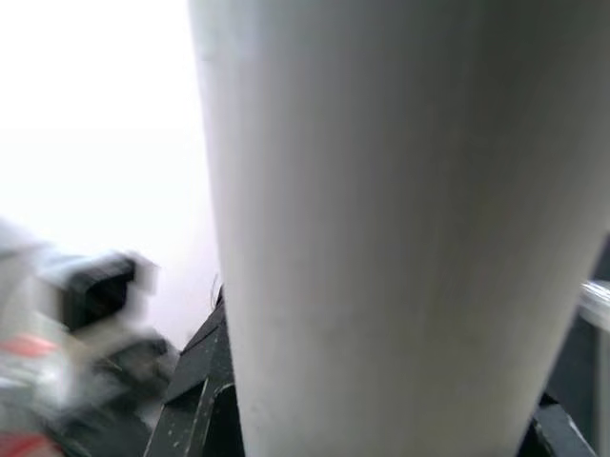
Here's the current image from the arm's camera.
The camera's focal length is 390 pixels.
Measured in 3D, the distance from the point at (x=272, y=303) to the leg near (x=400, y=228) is 22 mm.
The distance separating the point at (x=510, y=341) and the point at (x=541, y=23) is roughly 39 mm.
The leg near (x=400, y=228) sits 45 mm from the camera.
